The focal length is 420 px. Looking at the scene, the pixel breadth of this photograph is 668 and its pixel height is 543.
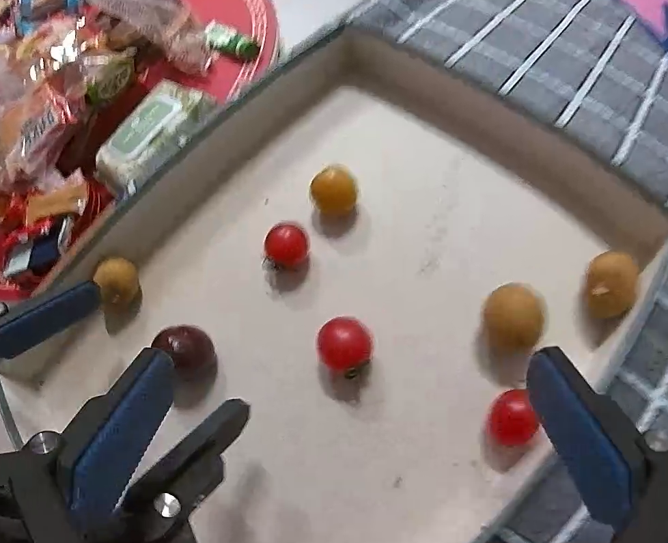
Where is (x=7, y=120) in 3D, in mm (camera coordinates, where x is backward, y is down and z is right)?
(-429, -197, -463)

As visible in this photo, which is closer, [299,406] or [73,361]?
[299,406]

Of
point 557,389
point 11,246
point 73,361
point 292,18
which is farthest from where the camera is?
point 292,18

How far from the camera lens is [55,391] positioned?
193 mm

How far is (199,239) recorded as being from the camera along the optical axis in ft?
0.682

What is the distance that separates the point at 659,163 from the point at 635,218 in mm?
62

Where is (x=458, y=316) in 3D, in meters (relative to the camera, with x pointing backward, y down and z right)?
(-0.170, 0.019, 0.052)

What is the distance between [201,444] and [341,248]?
0.352 feet

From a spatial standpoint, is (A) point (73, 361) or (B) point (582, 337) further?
(A) point (73, 361)

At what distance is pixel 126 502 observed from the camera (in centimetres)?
9.3

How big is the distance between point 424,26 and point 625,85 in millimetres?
140

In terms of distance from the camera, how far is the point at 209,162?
20.8cm

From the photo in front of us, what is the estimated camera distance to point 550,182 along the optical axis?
17.7 cm

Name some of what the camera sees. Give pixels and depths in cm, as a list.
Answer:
- round red table [243, 3]: 60.9 cm
- tan fruit [115, 279]: 18.5 cm
- shallow cream tray [360, 483]: 15.3 cm
- yellow tomato [334, 190]: 18.3 cm
- dark plum [186, 347]: 16.4 cm

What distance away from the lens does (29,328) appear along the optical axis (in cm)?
13.4

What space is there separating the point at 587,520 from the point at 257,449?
14.4 cm

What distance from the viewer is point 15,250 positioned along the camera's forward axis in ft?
1.381

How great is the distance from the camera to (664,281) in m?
0.156
